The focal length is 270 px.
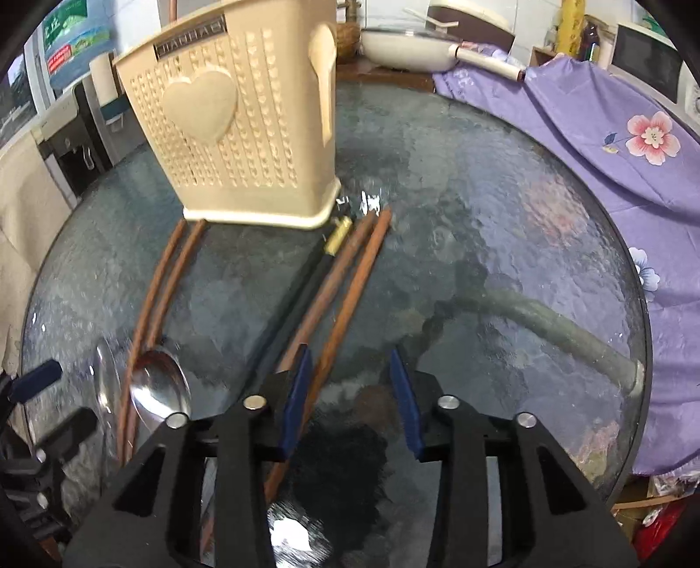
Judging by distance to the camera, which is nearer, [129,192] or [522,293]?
[522,293]

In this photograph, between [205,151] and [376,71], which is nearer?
[205,151]

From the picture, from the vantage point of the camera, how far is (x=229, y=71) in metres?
0.095

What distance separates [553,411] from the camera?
0.356 ft

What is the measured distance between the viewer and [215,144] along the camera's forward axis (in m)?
0.138

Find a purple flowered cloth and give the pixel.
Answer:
(613, 130)

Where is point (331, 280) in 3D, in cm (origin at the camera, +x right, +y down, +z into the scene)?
(-1.1, -0.1, 15.9)

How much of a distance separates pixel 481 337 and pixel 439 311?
3.0cm

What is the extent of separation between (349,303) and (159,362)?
0.359 ft

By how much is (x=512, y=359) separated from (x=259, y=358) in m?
0.142

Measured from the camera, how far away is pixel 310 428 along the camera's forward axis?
0.375ft

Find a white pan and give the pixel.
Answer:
(406, 47)

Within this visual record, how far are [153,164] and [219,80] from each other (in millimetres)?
303

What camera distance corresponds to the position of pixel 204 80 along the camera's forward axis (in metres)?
0.098

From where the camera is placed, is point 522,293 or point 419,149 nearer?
point 522,293

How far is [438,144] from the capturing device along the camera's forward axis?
27.1 centimetres

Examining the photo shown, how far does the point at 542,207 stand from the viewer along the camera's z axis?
20.9 cm

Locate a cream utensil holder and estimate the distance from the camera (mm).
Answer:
[245,130], 129 mm

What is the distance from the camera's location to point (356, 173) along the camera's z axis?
232 mm

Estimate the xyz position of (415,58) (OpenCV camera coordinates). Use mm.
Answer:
(164, -559, 482)
